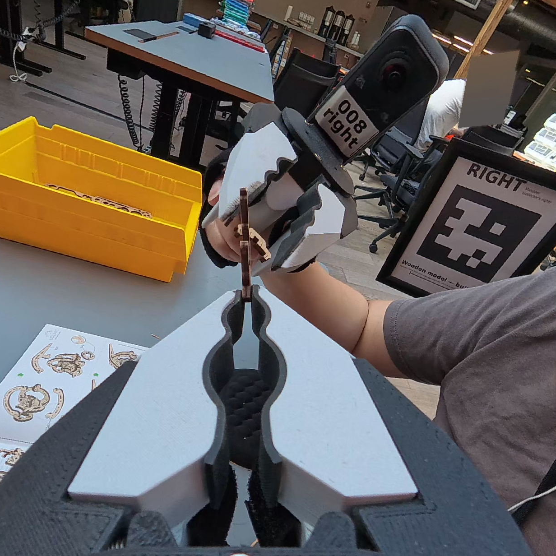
From the camera's viewpoint, is the surface at (229, 526) closer in than the surface at (192, 425)? True or false? false
From this vantage point, how far off is the surface at (284, 493)? around 6.7 centimetres
depth of the surface at (113, 382) around 8.3 centimetres
Distance of the surface at (192, 425) relative to the surface at (284, 493)? around 2.3 centimetres
In terms of distance to the camera, which is greater: the surface at (108, 199) or the surface at (91, 376)? the surface at (108, 199)
